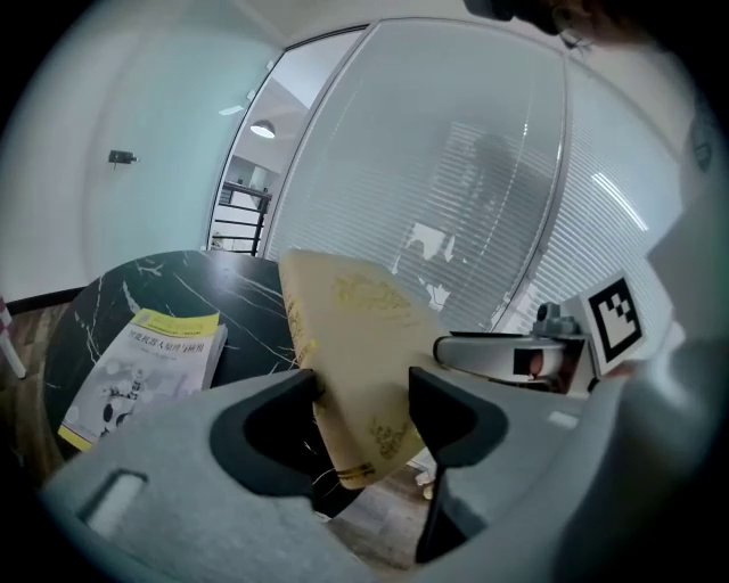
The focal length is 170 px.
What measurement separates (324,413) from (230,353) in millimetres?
271

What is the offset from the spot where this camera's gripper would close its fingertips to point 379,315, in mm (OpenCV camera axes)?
(4, -33, 29)

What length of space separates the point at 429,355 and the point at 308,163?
0.936 m

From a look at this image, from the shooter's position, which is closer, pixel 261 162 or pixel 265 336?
pixel 265 336

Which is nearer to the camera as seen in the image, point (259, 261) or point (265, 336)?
point (265, 336)

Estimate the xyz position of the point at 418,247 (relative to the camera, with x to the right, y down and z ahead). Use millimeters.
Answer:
(206, -167, 633)

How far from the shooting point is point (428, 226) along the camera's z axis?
60.9cm

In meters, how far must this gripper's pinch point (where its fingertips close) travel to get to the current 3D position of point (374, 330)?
0.028

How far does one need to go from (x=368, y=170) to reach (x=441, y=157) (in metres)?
0.302

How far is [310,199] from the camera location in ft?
2.400

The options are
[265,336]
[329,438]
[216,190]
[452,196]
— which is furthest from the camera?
[216,190]

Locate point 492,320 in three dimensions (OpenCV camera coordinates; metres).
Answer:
(0.498, 0.116, 0.575)

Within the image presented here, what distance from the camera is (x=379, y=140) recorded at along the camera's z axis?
58.8 centimetres

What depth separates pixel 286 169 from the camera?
71.2 centimetres

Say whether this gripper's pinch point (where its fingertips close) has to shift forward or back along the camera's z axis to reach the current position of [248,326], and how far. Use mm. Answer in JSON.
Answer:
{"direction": "forward", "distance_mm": 207}

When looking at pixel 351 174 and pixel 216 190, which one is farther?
pixel 216 190

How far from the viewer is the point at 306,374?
0.081 metres

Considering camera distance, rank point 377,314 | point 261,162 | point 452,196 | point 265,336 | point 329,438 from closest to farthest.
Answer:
point 329,438 → point 377,314 → point 265,336 → point 452,196 → point 261,162

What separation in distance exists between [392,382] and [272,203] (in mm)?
980

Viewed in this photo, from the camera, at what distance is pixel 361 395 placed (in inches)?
3.46

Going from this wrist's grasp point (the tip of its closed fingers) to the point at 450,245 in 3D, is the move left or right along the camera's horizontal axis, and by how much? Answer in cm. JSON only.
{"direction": "right", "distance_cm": 31.2}

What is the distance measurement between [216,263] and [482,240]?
3.030ft

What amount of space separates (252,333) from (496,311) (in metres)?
0.777

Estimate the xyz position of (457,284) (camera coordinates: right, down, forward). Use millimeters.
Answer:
(350, -26, 604)

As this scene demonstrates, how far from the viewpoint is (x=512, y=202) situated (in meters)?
0.488

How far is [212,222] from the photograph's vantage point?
1166 millimetres

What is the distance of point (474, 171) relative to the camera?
20.47 inches
